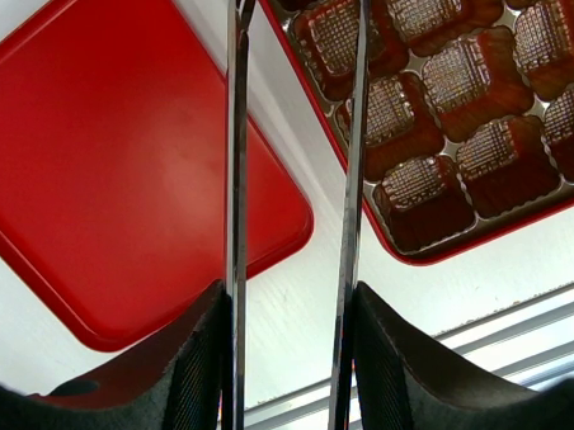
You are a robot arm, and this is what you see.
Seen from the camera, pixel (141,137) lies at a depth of 11.6in.
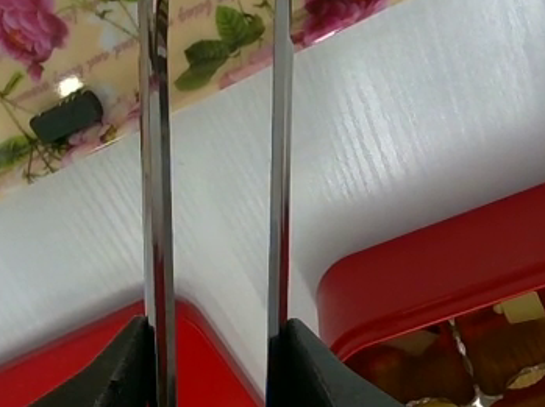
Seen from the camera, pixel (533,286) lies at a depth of 7.5in.
